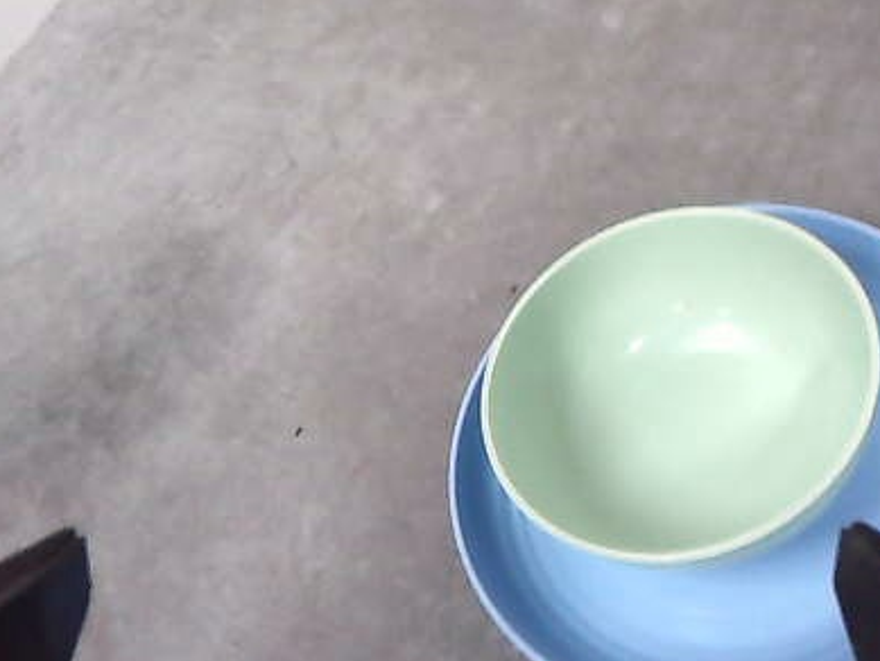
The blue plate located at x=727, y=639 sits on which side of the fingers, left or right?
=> right
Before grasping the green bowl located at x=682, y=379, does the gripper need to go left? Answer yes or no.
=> no
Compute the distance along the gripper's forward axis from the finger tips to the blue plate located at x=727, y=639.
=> roughly 17.6 centimetres
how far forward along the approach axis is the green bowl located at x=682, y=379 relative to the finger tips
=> roughly 25.9 centimetres
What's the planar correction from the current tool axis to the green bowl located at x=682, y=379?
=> 8.6 centimetres to the right / 9.6 centimetres down
